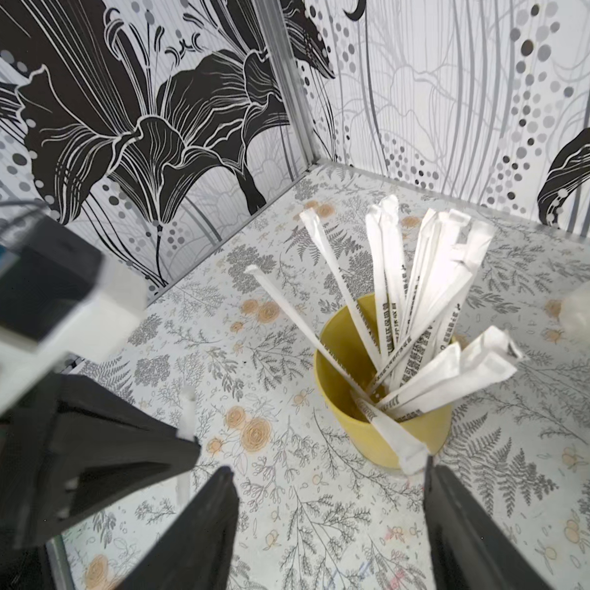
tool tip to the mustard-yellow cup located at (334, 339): 8.3 in
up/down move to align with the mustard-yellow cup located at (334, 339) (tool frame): down by 3.3 in
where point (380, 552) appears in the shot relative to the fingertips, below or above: below
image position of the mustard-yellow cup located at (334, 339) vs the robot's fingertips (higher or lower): higher
